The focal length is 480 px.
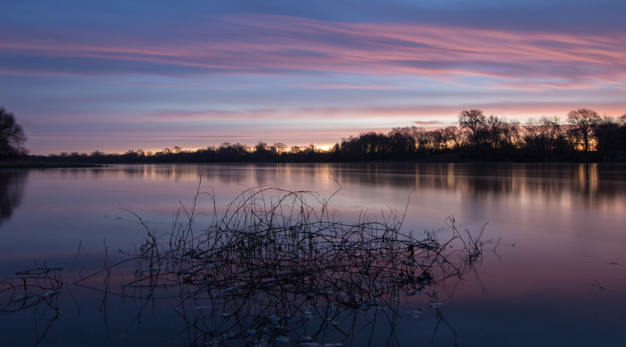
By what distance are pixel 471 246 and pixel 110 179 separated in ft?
118

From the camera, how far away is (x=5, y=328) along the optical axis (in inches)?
185

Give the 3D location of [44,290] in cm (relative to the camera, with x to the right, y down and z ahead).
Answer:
(-327, 145, 602)

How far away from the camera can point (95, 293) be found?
591 cm

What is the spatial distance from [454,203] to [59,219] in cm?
1218

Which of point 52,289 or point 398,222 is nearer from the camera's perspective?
point 52,289

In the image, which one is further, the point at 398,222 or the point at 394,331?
the point at 398,222

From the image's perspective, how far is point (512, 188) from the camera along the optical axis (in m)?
23.9

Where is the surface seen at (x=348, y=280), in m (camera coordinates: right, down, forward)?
(0.46, 1.37, 6.06)

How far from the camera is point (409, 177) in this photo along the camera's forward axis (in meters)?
40.3

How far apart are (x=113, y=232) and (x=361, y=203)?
8.52 meters

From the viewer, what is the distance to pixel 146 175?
155 feet

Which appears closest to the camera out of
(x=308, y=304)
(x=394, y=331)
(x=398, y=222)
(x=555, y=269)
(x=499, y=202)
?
(x=394, y=331)

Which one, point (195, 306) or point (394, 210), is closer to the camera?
point (195, 306)

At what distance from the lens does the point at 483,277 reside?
256 inches

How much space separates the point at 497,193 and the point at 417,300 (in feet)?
56.0

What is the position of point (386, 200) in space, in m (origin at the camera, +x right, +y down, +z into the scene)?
(2.79, 1.04, 17.84)

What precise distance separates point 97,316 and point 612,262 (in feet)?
23.7

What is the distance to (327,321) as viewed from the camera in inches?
186

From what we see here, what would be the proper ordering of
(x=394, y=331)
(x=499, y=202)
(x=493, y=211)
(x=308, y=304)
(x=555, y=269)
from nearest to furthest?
1. (x=394, y=331)
2. (x=308, y=304)
3. (x=555, y=269)
4. (x=493, y=211)
5. (x=499, y=202)

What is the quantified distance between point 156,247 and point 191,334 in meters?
4.24

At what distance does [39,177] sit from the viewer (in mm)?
39039

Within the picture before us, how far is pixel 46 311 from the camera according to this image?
5.23 m
